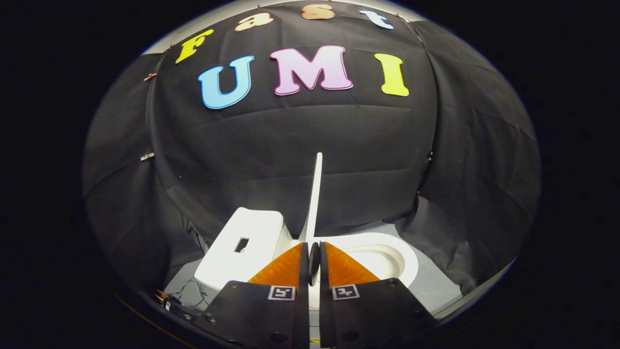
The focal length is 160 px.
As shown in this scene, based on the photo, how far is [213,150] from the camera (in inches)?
30.80

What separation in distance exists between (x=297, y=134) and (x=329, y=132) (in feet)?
0.547

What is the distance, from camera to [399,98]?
65.7 cm

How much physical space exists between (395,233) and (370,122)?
1.106 metres

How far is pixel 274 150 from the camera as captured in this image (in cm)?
82.5

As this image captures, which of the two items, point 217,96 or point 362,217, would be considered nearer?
point 217,96

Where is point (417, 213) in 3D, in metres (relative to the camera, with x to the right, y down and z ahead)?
(0.876, 0.353, 1.081)

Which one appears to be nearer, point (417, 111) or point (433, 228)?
point (417, 111)

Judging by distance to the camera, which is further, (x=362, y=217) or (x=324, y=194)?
(x=362, y=217)

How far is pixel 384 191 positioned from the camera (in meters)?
0.978

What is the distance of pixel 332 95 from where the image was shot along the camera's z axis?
67.9cm

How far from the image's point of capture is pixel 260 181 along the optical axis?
91.6 centimetres

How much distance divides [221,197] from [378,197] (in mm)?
1097

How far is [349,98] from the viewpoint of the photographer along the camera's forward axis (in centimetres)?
68.4

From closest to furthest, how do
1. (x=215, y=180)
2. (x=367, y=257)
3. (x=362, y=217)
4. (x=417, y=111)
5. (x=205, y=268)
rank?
(x=205, y=268) → (x=367, y=257) → (x=417, y=111) → (x=215, y=180) → (x=362, y=217)

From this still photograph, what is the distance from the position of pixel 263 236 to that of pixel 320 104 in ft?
2.345

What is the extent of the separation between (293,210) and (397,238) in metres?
0.700

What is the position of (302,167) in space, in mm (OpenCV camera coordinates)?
(-67, -61, 881)

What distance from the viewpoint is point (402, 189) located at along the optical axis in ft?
3.221

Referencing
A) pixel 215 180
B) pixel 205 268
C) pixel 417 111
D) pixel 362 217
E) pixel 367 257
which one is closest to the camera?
pixel 205 268

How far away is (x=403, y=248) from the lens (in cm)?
48.4

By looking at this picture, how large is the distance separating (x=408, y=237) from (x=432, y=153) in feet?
2.847

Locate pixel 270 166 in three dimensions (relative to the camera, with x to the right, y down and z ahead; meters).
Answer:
(-0.254, -0.075, 0.869)
